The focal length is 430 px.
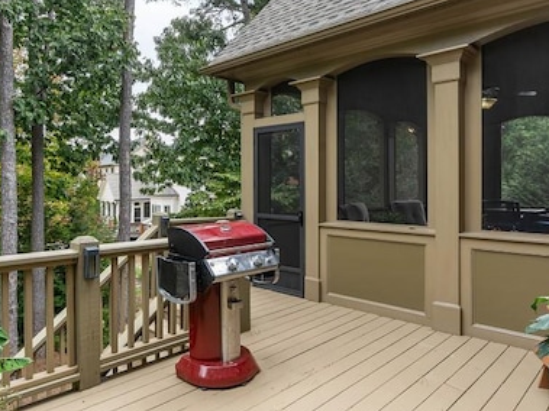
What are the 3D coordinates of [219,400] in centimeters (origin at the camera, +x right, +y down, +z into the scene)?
(-36, 122, 277)

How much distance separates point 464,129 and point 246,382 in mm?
2937

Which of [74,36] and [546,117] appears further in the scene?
[74,36]

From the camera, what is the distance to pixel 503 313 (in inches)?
153

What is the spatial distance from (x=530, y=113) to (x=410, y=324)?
2205 mm

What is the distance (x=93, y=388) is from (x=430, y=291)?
120 inches

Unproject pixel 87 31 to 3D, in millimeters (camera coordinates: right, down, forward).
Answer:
(-3186, -2970, 6951)

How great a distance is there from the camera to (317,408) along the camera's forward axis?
2.71 metres

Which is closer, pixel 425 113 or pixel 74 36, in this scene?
pixel 425 113

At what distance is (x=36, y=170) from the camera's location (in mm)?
7238

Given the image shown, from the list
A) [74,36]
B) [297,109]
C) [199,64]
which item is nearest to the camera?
[297,109]

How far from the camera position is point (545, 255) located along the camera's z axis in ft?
12.1

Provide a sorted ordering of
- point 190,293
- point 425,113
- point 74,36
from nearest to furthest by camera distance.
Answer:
point 190,293 → point 425,113 → point 74,36

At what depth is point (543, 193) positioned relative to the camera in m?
3.84

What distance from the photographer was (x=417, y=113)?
175 inches

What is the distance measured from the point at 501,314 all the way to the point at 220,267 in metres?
2.62

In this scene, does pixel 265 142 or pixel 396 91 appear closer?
pixel 396 91

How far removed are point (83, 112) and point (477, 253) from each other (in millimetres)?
6920

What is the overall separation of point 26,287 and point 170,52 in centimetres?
866

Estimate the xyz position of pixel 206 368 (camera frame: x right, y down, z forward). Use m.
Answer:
(-0.46, 1.08, 2.91)

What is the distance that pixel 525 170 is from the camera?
12.8 feet

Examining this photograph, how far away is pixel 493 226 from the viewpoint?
4.02m

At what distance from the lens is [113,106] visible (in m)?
8.47
